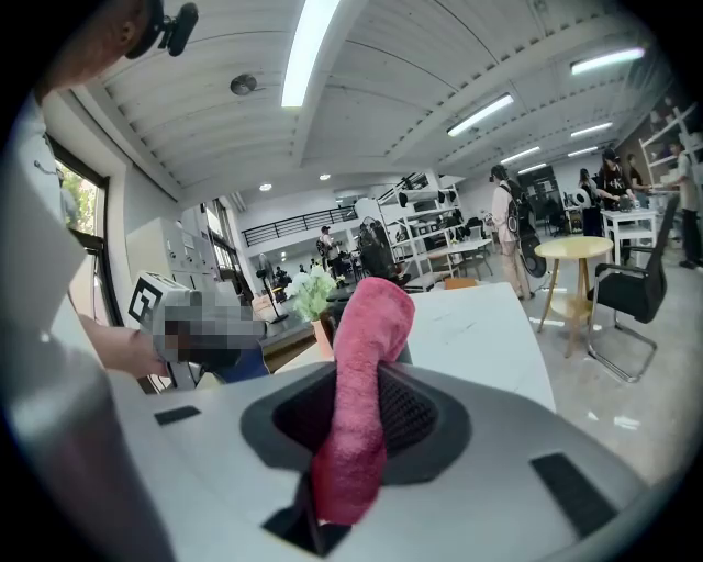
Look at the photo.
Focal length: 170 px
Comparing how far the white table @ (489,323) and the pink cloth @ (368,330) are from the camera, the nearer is the pink cloth.
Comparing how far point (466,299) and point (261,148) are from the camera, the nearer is point (466,299).
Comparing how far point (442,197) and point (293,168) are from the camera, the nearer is point (293,168).
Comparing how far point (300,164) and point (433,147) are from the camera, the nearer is point (300,164).
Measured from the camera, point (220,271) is 9.4 ft away.
